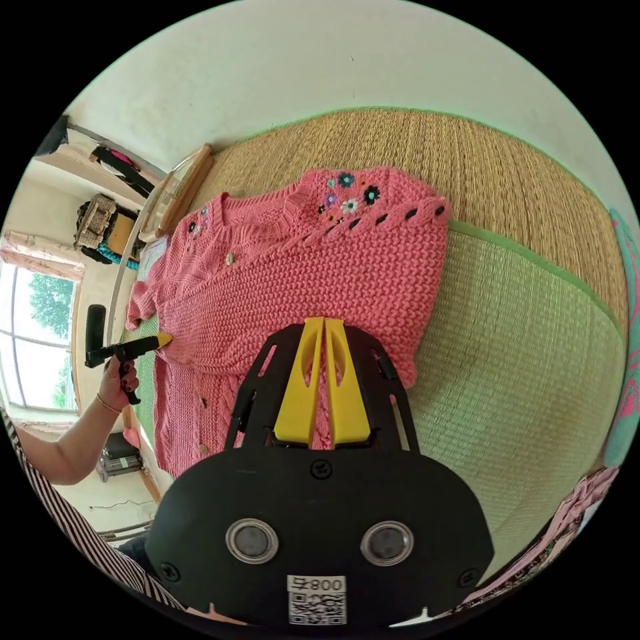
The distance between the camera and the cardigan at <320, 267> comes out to 7.3 inches.
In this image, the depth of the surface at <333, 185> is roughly 7.9 inches.
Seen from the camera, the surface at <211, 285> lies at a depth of 9.7 inches.
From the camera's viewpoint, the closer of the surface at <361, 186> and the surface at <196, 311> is the surface at <361, 186>.
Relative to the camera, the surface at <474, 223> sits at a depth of 5.9 inches.
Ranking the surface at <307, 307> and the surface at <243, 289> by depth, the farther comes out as the surface at <243, 289>.
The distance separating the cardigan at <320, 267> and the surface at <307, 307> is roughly 1.7 inches.
